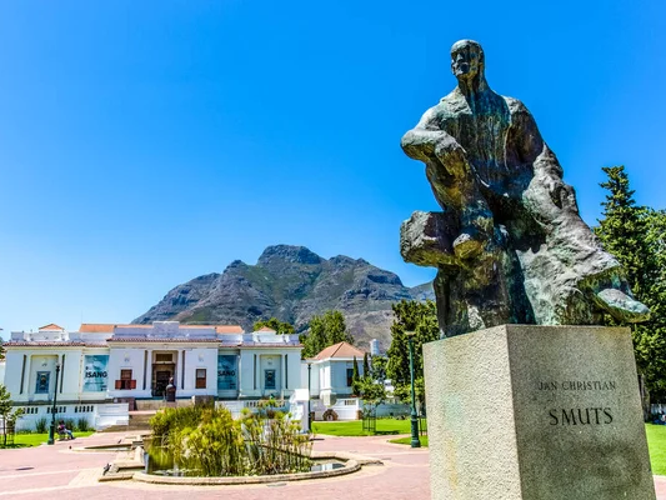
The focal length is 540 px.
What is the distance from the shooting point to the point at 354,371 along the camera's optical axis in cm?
5600

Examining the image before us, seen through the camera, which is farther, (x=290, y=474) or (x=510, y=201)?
(x=290, y=474)

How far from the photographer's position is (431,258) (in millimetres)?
4255

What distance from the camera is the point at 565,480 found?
3339 mm

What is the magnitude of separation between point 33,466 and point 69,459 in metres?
2.09

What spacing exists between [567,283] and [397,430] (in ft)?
91.0

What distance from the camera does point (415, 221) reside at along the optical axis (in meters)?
4.32

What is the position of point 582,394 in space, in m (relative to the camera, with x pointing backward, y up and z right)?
(-3.52, -0.94, 1.64)

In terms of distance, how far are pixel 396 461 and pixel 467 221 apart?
13190mm

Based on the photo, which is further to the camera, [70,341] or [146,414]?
[70,341]

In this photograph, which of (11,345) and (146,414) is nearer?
(146,414)

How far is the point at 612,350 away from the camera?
12.0 ft

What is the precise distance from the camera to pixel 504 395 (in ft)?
11.2

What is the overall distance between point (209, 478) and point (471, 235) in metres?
9.74

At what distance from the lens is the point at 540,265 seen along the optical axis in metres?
4.12

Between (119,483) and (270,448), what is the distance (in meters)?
3.46

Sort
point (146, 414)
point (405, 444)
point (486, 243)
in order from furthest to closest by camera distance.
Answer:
1. point (146, 414)
2. point (405, 444)
3. point (486, 243)

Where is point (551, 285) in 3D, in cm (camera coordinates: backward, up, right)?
(-395, -26, 161)

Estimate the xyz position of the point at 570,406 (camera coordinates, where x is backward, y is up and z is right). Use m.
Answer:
(-3.48, -1.01, 1.54)

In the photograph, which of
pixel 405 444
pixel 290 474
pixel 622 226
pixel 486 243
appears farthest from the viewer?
pixel 622 226

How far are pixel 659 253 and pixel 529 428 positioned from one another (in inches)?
1652

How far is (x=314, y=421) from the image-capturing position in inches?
1585

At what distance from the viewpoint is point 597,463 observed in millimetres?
3434
